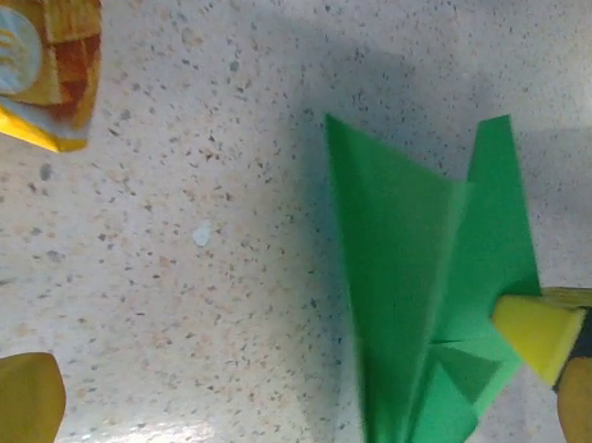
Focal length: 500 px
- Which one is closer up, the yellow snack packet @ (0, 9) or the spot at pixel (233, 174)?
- The yellow snack packet @ (0, 9) sits closer.
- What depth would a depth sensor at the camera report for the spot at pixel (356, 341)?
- Approximately 9.7 inches.
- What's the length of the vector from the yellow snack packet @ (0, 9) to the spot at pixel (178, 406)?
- ~6.1 inches
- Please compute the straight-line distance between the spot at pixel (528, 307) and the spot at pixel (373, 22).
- That's roughly 6.3 inches.
